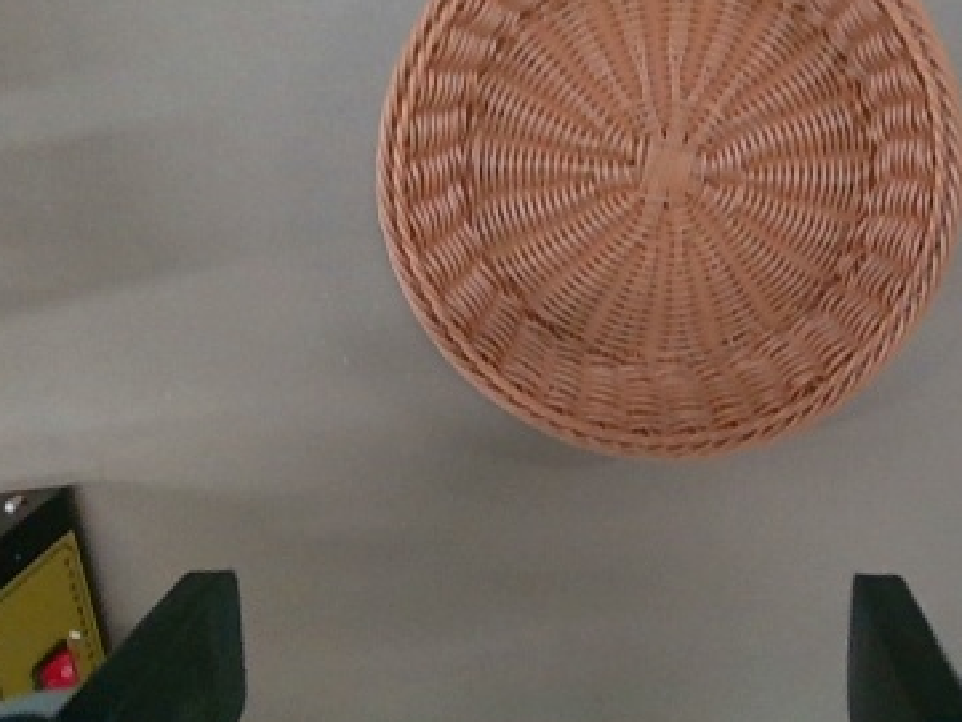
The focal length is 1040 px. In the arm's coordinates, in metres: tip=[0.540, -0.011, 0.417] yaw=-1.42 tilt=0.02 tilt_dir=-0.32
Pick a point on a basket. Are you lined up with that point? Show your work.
Basket: pixel (670, 163)
Spot straight below the gripper: (596, 248)
Error right in the image ≈ 0.040 m
Error up in the image ≈ 0.045 m
Image right, in the arm's axes = (cos(yaw), sin(yaw)) = (cos(-1.42), sin(-1.42)) = (0.150, -0.989)
Image up, in the arm's axes = (-sin(yaw), cos(yaw)) = (0.989, 0.150)
Move = error right × image right + error up × image up = 0.040 × (0.150, -0.989) + 0.045 × (0.989, 0.150) = (0.051, -0.033) m
New position = tip + move = (0.540, -0.011) + (0.051, -0.033) = (0.591, -0.044) m
Length of the move = √(0.051² + (-0.033)²) = 0.061 m
Lined up (within 0.02 m)? 0.061 ≥ 0.02, so no
